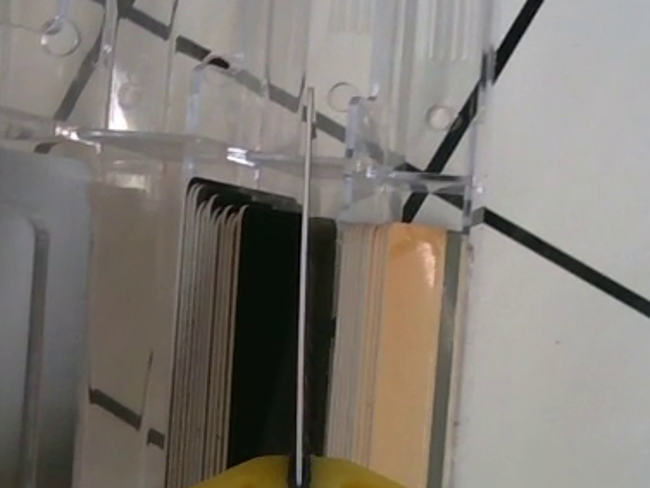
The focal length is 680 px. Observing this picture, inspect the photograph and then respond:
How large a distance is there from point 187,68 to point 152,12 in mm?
19

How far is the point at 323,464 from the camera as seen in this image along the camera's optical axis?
8.8 centimetres

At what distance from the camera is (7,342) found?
0.342ft

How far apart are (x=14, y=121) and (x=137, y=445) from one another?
0.331 ft

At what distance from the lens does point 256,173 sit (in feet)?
0.607

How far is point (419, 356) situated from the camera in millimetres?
137

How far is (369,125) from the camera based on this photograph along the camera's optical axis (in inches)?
7.19

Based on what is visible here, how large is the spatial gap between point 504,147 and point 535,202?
0.054 feet

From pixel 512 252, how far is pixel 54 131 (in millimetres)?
132

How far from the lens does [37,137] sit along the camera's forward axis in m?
0.194

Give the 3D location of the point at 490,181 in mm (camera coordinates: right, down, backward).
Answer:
(43, -16, -180)

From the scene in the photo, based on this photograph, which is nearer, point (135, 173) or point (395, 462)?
point (395, 462)

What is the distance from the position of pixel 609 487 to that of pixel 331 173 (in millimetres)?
107

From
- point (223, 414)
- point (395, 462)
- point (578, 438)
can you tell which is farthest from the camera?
point (578, 438)

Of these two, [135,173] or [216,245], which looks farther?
[135,173]

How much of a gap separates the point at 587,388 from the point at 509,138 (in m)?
0.067

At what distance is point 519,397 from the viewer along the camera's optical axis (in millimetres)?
179

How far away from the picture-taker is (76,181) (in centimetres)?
12.1

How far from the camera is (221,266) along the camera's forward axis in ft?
0.372

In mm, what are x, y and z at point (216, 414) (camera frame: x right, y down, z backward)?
(-18, 28, -111)

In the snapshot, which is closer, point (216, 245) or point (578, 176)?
point (216, 245)

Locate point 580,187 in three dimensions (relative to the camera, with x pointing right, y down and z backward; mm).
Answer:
(65, -15, -177)

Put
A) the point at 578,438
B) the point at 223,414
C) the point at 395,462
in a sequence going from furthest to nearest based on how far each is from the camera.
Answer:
1. the point at 578,438
2. the point at 395,462
3. the point at 223,414
